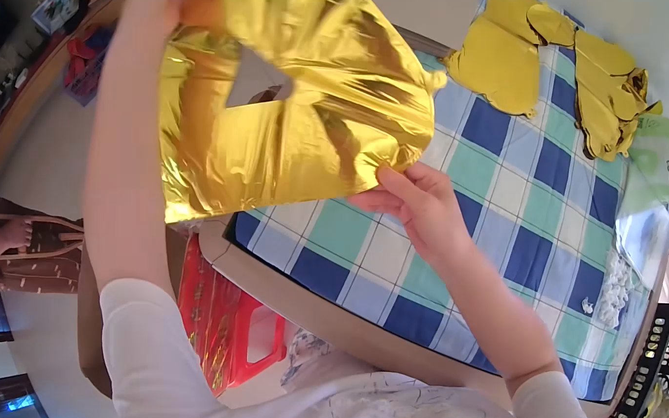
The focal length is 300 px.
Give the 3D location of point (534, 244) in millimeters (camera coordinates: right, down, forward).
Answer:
(318, 60, 404)

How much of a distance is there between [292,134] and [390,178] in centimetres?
9.8

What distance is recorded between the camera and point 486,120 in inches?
17.35

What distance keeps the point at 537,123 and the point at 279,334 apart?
978mm

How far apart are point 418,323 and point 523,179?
28.8cm

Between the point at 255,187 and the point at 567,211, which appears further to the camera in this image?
the point at 567,211

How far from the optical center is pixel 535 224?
409mm

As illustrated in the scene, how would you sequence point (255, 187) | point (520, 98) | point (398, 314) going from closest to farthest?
point (255, 187) < point (398, 314) < point (520, 98)

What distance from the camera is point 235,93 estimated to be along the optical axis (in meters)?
0.257

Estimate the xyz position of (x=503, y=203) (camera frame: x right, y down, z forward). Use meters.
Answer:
(0.263, -0.007, 0.420)

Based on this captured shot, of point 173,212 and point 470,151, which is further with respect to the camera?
point 470,151

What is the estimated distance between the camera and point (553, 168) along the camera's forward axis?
424 mm

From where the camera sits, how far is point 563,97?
1.457 feet

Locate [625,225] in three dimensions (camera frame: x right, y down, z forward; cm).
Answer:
(55.6, 4.0, 37.6)

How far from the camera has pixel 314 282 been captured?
1.337 ft

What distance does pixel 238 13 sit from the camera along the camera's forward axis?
219mm

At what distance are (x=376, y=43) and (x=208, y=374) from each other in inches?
26.26

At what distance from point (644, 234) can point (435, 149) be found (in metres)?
0.526

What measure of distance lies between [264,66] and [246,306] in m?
0.641

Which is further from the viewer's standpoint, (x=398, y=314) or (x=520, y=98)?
(x=520, y=98)

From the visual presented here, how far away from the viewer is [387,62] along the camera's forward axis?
8.88 inches

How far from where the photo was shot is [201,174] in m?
0.289

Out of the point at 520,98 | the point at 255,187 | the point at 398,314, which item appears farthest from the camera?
the point at 520,98
